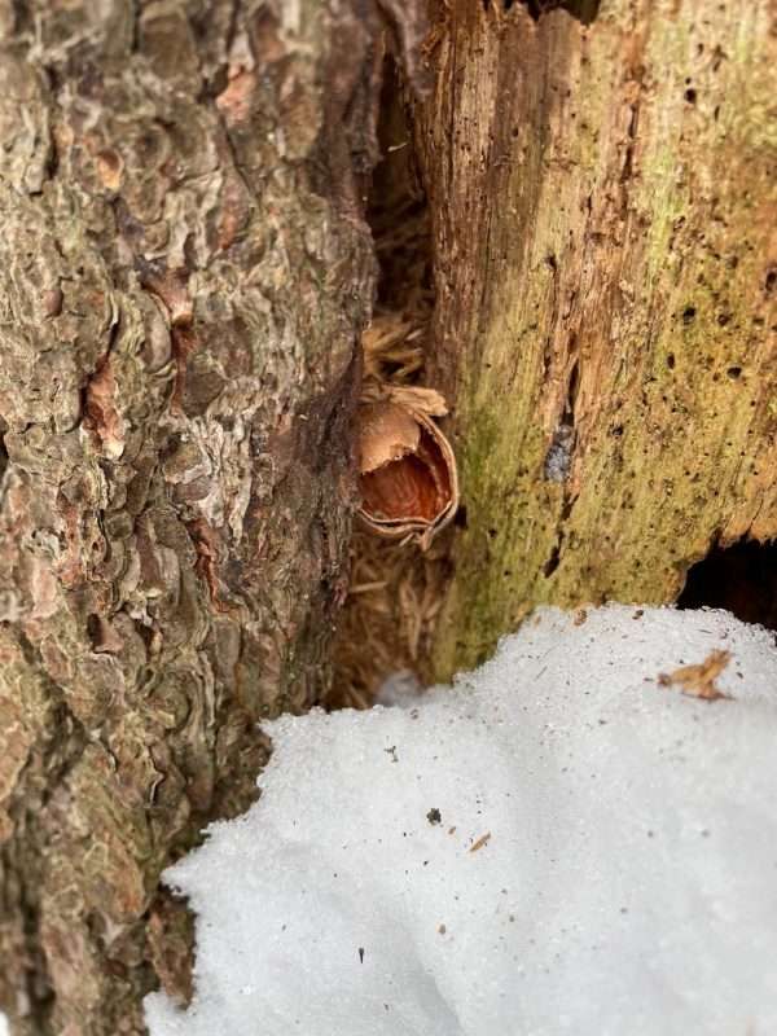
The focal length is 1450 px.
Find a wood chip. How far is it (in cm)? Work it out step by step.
Location: (699, 677)
Edges: (662, 685), (729, 661)
Size in pixels = √((729 − 662)² + (685 − 661)²) = 71 px
Real size ≈ 1.2 cm
Distance = focal length × real size / size in pixels = 1450 × 1.2 / 71 = 24.5 cm
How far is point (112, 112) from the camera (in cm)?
21.2
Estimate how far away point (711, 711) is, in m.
0.24
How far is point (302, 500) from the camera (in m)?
0.25
